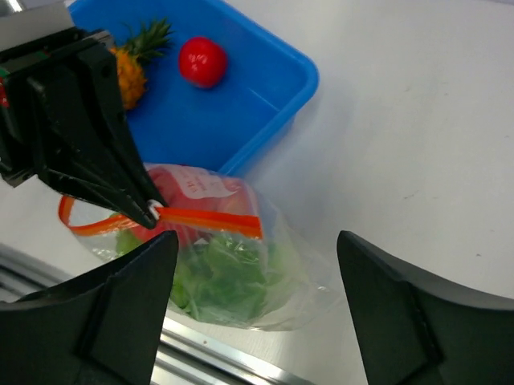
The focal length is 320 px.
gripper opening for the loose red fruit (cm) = 7.7
